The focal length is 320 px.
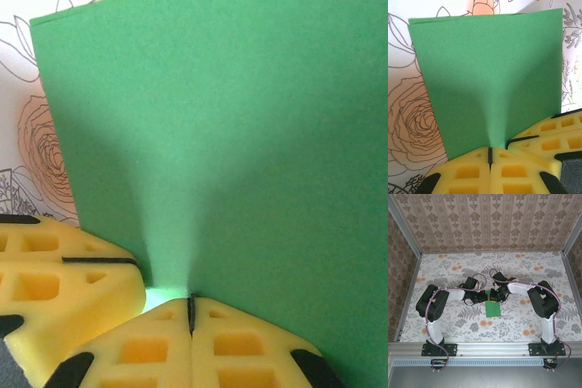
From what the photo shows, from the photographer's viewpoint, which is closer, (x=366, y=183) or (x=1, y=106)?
(x=366, y=183)

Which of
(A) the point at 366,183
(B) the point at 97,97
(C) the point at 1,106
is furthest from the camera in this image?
(C) the point at 1,106

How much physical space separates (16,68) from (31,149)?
2.5 cm

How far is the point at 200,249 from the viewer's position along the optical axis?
0.08 metres

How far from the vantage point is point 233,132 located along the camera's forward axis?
0.219ft

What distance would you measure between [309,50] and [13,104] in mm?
89

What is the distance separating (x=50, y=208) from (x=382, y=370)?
0.347 ft

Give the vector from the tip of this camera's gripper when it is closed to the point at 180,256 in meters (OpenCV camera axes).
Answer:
(-0.003, -0.018, -0.005)

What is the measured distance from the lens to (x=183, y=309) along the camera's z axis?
0.08 metres

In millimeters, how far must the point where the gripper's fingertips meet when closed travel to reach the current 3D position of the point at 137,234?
28

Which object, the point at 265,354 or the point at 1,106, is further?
the point at 1,106

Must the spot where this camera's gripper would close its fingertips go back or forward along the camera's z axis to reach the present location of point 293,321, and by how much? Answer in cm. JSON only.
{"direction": "back", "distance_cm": 1.8}

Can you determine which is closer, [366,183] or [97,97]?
[366,183]

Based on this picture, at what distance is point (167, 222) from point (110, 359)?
0.04 metres

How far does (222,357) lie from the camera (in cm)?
6.1

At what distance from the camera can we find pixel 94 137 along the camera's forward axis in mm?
87

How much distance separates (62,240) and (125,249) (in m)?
0.02

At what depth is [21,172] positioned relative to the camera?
0.11 meters

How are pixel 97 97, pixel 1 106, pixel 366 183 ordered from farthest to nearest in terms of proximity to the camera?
pixel 1 106, pixel 97 97, pixel 366 183

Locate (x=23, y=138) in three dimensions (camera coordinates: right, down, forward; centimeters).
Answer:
(-5.6, -1.8, 10.2)

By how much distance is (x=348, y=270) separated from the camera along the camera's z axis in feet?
0.21

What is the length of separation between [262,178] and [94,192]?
0.05 meters

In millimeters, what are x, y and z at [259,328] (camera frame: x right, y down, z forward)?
(15, 31, 72)

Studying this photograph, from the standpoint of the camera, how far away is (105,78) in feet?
0.26

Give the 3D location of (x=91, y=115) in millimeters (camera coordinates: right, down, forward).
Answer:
(-28, -21, 84)

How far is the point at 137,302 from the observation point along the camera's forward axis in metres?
0.09

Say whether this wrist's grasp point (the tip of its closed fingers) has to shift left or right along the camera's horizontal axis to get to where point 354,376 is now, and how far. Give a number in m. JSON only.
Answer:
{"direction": "right", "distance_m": 0.037}
